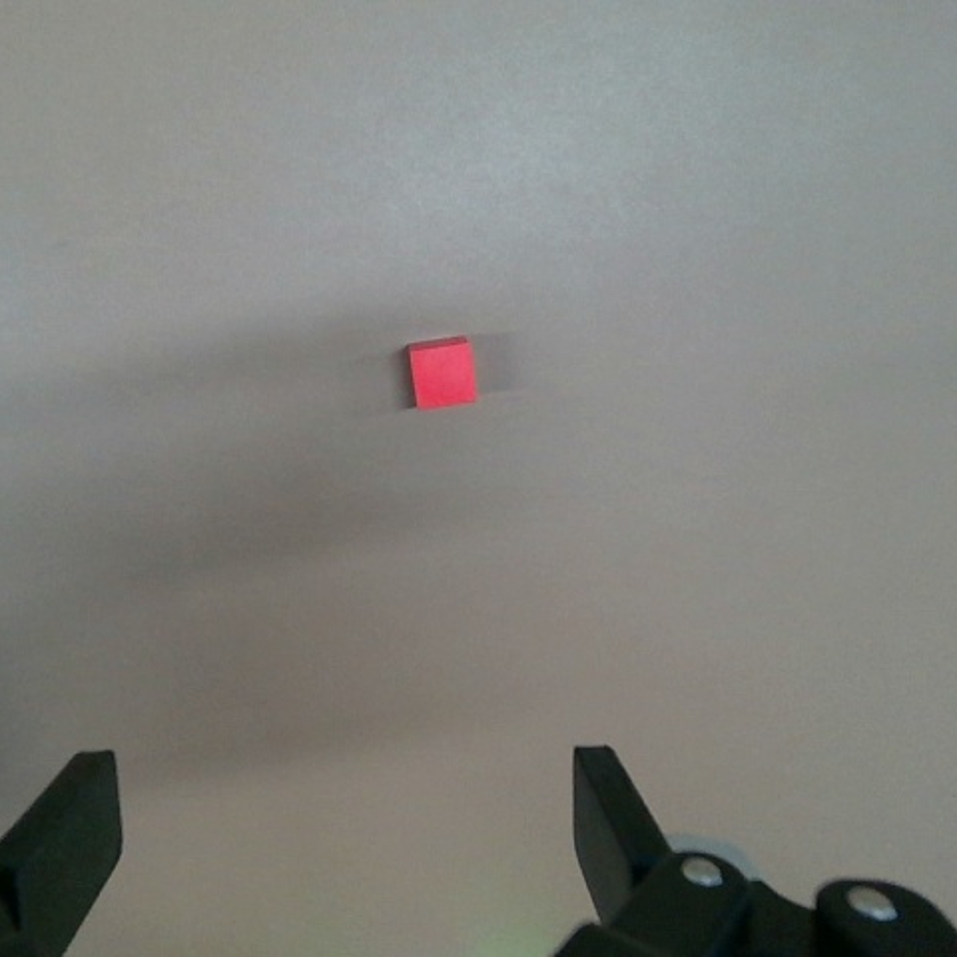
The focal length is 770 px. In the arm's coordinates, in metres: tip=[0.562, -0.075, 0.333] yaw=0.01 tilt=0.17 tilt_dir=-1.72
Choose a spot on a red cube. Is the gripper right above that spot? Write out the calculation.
Red cube: at (441, 363)
Spot straight below the gripper: (390, 427)
Gap right in the picture ≈ 0.031 m
Gap up in the picture ≈ 0.044 m
Picture right, in the arm's axes = (cos(yaw), sin(yaw)) = (cos(0.01), sin(0.01)) = (1.000, 0.010)
Picture up, in the arm's axes = (-sin(yaw), cos(yaw)) = (-0.010, 1.000)
Move = gap right × picture right + gap up × picture up = 0.031 × (1.000, 0.010) + 0.044 × (-0.010, 1.000) = (0.031, 0.044) m
Goal = tip + move = (0.562, -0.075) + (0.031, 0.044) = (0.593, -0.031) m
Length of the move = √(0.031² + 0.044²) = 0.054 m
Lined up (within 0.02 m)? 0.054 ≥ 0.02, so no
